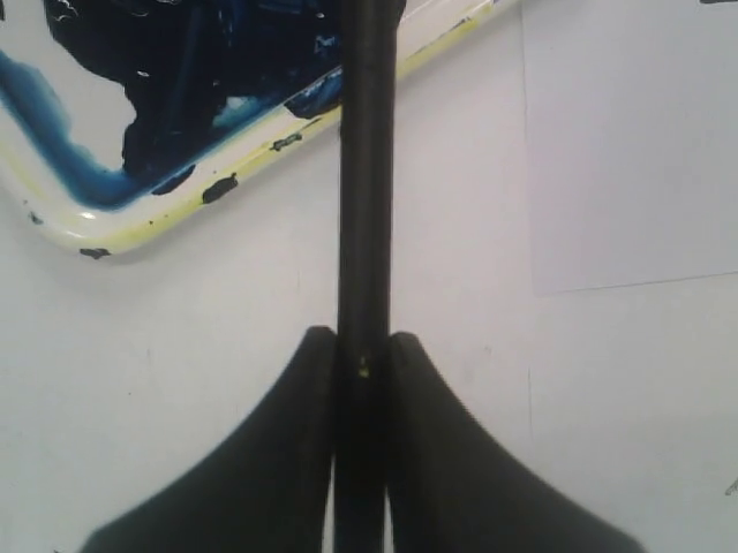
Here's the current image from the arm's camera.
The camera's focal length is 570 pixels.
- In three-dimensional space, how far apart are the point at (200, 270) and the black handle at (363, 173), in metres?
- approx 0.154 metres
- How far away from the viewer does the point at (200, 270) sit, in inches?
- Estimated at 9.4 inches.
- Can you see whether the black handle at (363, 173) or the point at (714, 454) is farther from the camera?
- The point at (714, 454) is the farther one.
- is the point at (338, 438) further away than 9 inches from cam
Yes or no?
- no
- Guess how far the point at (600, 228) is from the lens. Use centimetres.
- Depth: 24.9 centimetres.
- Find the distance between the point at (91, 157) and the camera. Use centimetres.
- Approximately 22.5 centimetres.
